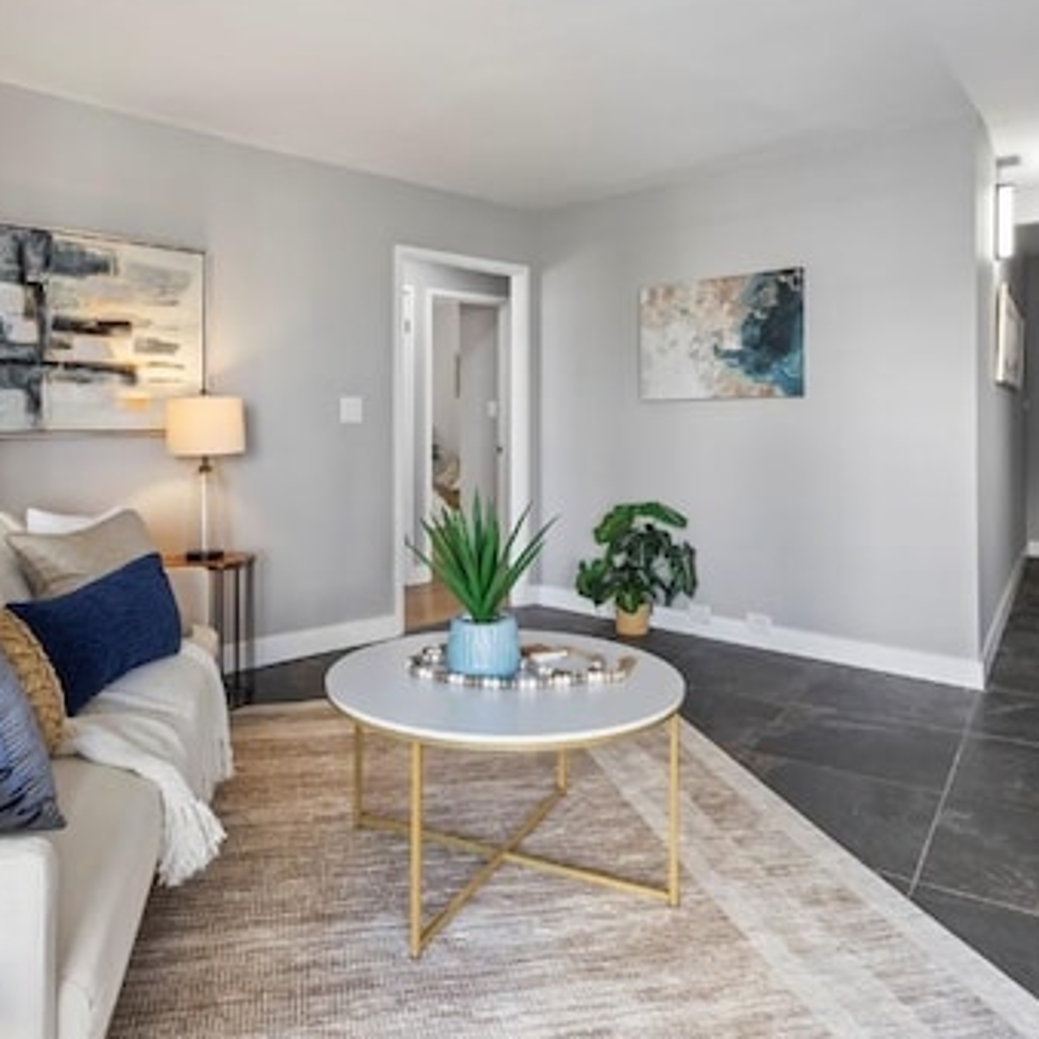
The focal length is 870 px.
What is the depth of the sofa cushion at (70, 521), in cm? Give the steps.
Endpoints: (26, 511), (127, 510)
Physical size ≈ 33.1 cm
Size in the image = √((127 - 26)² + (511 - 510)²) = 101 px
Depth = focal length · physical size / size in the image = 870 · 33.1 / 101 = 285.1 cm
